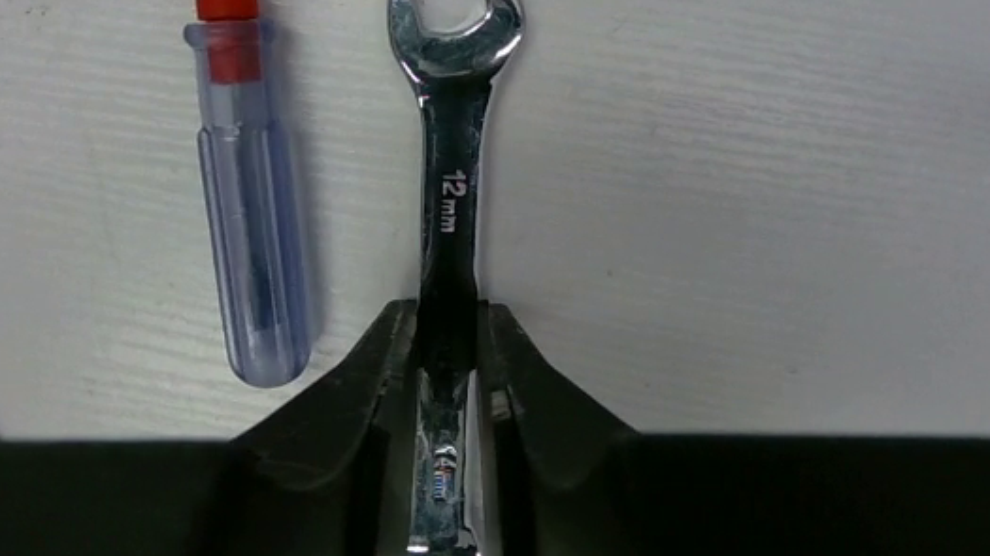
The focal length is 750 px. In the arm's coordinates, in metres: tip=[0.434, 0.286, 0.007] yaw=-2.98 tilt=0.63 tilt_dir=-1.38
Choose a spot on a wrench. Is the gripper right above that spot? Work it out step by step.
Wrench: at (449, 68)
Going straight down, the gripper lands at: (446, 319)
Offset right in the image ≈ 0.002 m
Offset up in the image ≈ 0.048 m
Image right, in the arm's axes = (cos(yaw), sin(yaw)) = (cos(-2.98), sin(-2.98)) = (-0.987, -0.161)
Image up, in the arm's axes = (-sin(yaw), cos(yaw)) = (0.161, -0.987)
Move = offset right × image right + offset up × image up = 0.002 × (-0.987, -0.161) + 0.048 × (0.161, -0.987) = (0.006, -0.048) m
New position = tip + move = (0.434, 0.286) + (0.006, -0.048) = (0.440, 0.238) m
Distance to move = √(0.006² + (-0.048)²) = 0.048 m
Lined up (within 0.02 m)? 0.048 ≥ 0.02, so no
